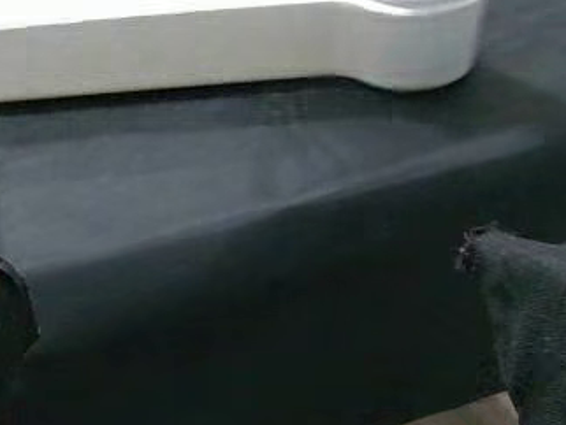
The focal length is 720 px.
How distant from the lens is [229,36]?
276 millimetres

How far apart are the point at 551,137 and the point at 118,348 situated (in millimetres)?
171

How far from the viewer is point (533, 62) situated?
1.037 feet

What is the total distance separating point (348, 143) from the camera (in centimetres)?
26.5

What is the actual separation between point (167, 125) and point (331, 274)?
3.77 inches

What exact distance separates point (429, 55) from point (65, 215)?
0.473 ft

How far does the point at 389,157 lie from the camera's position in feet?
0.842

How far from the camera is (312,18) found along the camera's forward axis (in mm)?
275

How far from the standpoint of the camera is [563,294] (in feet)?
0.289

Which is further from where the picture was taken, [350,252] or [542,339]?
[350,252]

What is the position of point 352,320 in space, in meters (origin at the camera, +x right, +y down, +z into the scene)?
(0.022, 0.035, 0.237)

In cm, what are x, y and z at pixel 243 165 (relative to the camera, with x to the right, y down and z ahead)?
(-1.5, -1.7, 25.7)

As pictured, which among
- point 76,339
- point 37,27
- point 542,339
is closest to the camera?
point 542,339

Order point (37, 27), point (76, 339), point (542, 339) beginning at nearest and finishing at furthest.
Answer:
point (542, 339) < point (76, 339) < point (37, 27)

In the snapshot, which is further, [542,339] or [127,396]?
[127,396]

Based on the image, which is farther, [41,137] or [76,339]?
[41,137]

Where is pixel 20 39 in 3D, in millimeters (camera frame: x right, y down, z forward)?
(-103, -68, 270)

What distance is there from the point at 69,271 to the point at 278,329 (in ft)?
0.224

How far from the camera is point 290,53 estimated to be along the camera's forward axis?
0.927 feet

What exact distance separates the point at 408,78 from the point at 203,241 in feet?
0.353

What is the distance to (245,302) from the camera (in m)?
0.218

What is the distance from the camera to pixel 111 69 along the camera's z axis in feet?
0.908

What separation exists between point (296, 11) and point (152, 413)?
0.515ft
